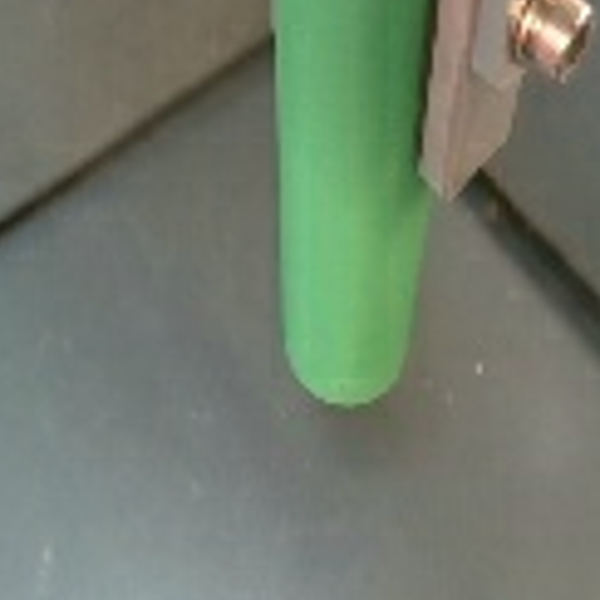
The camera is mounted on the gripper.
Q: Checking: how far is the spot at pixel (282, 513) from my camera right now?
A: In this image, the depth of the spot at pixel (282, 513) is roughly 233 millimetres.
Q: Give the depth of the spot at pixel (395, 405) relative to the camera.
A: The estimated depth of the spot at pixel (395, 405) from the camera is 246 millimetres.
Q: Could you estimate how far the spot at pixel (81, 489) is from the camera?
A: In camera coordinates, the spot at pixel (81, 489) has a depth of 236 millimetres.
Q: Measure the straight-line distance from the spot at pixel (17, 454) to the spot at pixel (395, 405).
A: The estimated distance from the spot at pixel (395, 405) to the spot at pixel (17, 454) is 117 millimetres.
